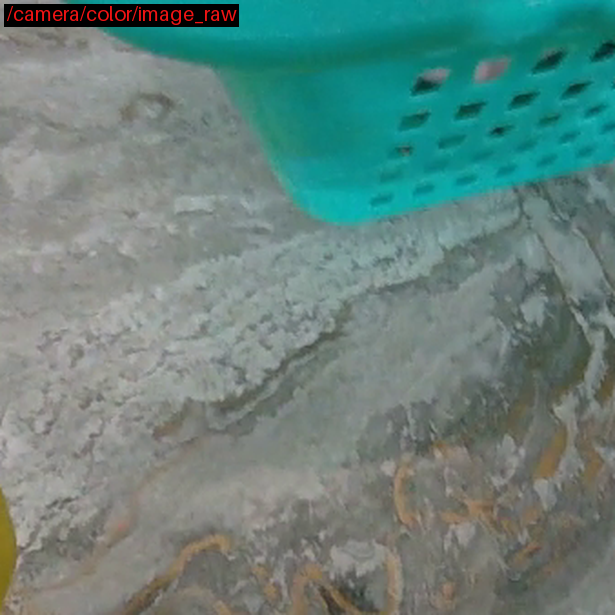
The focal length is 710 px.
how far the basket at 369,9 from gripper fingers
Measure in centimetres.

Approx. 6 centimeters

